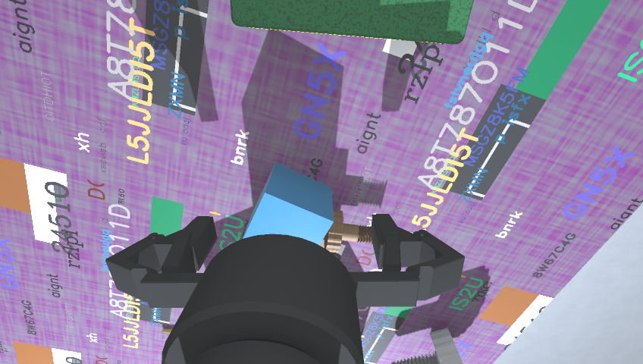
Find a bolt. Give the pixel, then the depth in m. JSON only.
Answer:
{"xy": [345, 233], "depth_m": 0.196}

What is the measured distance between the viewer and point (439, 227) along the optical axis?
218 mm

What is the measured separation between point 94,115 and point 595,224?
0.351 meters

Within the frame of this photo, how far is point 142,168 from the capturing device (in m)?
0.197

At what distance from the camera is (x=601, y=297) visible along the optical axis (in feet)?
4.570

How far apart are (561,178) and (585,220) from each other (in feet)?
0.149

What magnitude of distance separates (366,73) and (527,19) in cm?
8.9

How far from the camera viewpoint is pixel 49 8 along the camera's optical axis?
0.155m

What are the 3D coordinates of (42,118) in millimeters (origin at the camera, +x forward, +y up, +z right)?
(181, 39, -172)

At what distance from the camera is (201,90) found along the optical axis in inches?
6.85

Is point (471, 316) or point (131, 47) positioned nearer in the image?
point (131, 47)

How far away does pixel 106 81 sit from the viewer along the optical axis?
0.563ft

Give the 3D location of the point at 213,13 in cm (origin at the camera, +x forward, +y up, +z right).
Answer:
(15.6, 9.0, -5.7)

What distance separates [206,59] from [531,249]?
26.5 centimetres

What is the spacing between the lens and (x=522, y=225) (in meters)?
0.217

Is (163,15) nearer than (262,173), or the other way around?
(163,15)

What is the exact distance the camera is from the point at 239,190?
0.204 metres

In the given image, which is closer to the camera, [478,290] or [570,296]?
[478,290]

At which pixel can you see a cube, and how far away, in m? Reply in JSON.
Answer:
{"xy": [292, 207], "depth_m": 0.161}
